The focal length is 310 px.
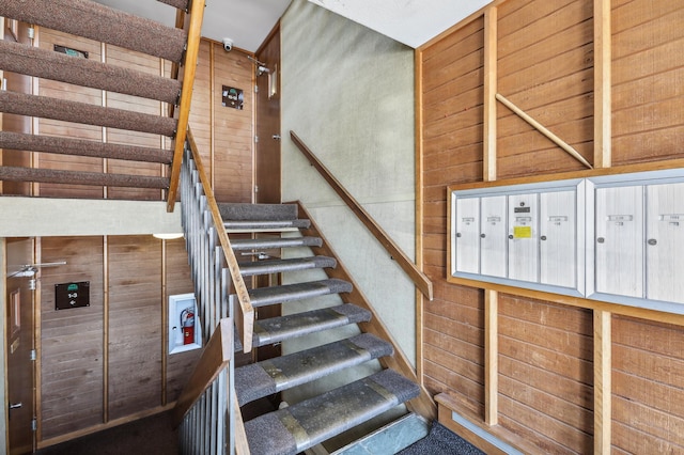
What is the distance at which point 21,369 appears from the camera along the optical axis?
3.04 meters

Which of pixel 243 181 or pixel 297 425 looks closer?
pixel 297 425

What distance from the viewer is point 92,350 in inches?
146

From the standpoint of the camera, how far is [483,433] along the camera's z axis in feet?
5.31

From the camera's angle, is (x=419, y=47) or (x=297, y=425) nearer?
(x=297, y=425)

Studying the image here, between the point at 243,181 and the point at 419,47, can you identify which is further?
the point at 243,181

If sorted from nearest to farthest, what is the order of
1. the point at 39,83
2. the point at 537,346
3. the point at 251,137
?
the point at 537,346 < the point at 39,83 < the point at 251,137

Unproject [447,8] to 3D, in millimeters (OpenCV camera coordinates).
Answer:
(538, -1122, 1587)

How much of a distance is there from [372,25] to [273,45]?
125 inches

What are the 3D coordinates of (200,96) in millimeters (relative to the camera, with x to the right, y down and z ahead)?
(-1978, -1829, 4340)

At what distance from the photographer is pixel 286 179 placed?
389 centimetres

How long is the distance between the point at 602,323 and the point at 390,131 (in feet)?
5.39

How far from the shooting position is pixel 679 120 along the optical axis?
1068 millimetres

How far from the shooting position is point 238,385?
1.69 m

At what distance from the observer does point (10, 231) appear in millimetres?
2213

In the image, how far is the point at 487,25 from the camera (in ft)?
5.19

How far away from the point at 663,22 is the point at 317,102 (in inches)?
103

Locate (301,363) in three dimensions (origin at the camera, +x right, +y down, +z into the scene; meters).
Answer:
(-0.25, 0.86, 1.96)

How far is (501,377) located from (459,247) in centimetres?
69

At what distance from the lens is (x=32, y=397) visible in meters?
3.37

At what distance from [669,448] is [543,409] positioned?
402mm

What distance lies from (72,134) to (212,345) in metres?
3.59

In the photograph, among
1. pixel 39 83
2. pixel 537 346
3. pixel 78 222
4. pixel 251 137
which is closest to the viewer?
pixel 537 346
